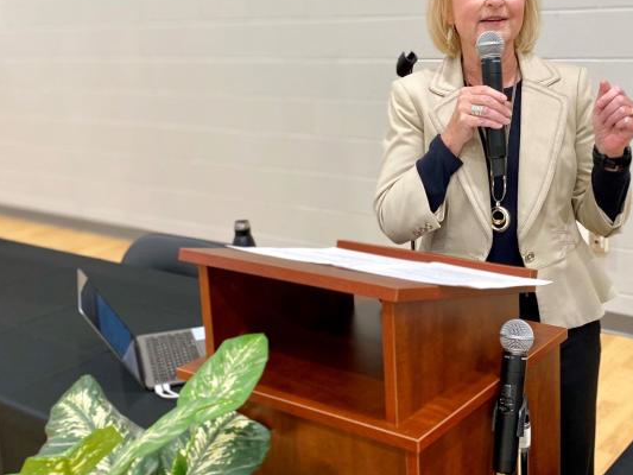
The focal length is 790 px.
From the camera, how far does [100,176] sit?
5.28m

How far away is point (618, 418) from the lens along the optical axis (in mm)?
2589

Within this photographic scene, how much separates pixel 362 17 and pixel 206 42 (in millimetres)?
1077

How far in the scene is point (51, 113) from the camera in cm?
547

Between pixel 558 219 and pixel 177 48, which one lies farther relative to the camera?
pixel 177 48

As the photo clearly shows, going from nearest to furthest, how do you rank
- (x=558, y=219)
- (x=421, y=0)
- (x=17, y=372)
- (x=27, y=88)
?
(x=558, y=219)
(x=17, y=372)
(x=421, y=0)
(x=27, y=88)

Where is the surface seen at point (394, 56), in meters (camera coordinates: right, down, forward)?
(0.36, -0.84, 3.63)

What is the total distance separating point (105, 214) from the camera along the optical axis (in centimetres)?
533

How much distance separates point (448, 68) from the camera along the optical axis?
4.71 ft

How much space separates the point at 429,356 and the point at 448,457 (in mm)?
120

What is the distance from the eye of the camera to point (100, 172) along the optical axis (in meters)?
5.27

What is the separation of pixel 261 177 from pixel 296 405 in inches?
136

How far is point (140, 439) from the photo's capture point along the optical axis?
836mm

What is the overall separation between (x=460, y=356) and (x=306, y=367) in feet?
0.69

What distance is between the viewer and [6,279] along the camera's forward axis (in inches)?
97.8

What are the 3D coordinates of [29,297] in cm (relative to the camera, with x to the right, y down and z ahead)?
(-79, 17, 231)

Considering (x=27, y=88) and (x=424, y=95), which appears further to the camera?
(x=27, y=88)

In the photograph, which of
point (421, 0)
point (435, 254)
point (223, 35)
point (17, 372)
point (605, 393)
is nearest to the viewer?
point (435, 254)

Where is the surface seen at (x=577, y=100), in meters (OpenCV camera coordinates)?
(0.48, -0.25, 1.41)

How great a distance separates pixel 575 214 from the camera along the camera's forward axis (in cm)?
146

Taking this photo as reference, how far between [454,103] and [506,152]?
0.17m

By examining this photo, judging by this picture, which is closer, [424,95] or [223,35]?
[424,95]

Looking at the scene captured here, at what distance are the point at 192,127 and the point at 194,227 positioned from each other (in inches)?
23.4
